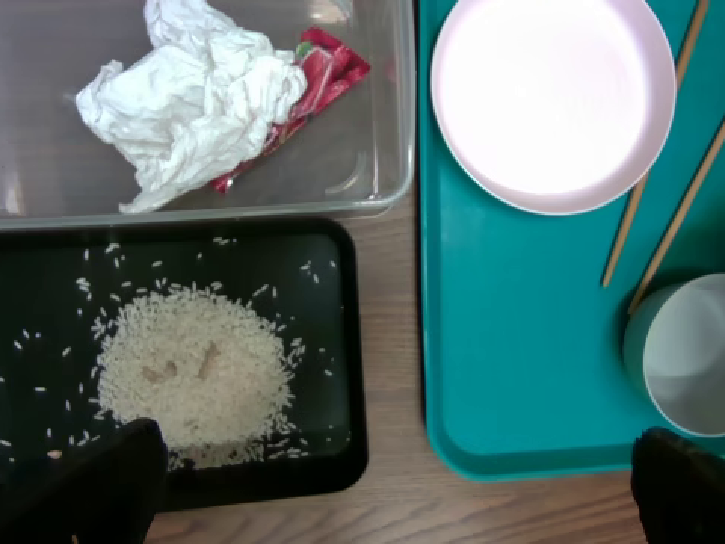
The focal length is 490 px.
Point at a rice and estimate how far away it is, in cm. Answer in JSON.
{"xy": [213, 395], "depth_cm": 35.4}
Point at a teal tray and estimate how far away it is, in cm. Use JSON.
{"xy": [539, 413], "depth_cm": 38.9}
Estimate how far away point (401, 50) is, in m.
0.330
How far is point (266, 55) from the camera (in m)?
0.297
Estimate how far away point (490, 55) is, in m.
0.363
